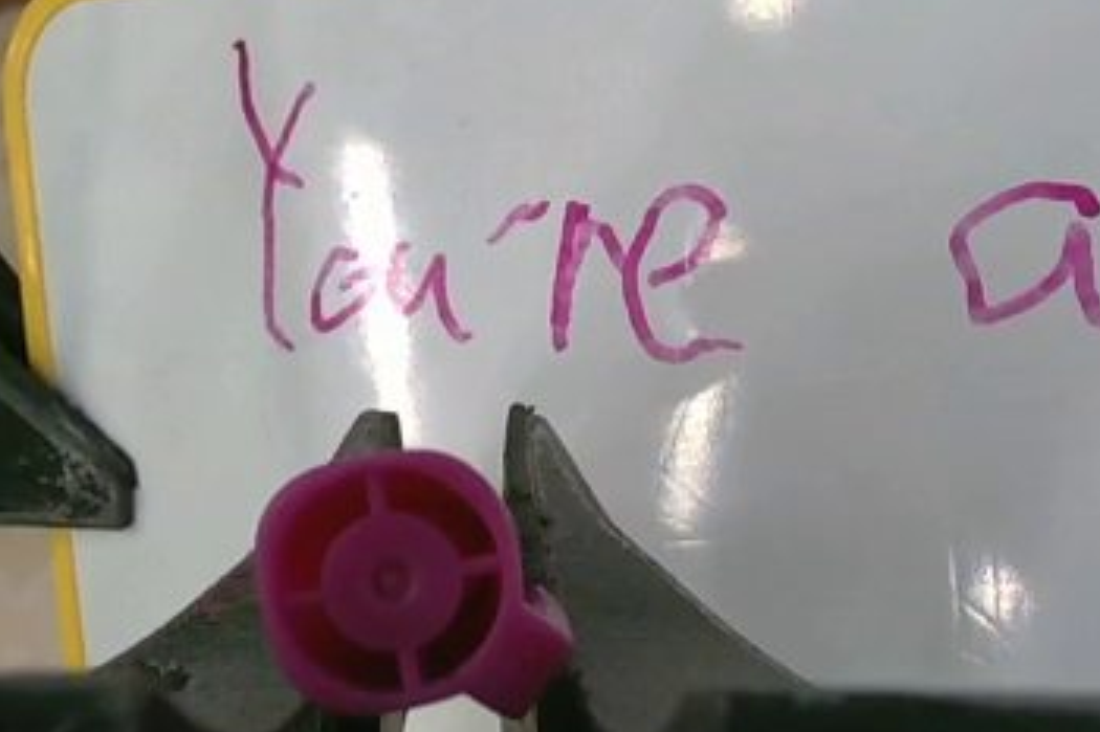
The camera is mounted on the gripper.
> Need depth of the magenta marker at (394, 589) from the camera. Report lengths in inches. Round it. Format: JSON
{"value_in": 3}
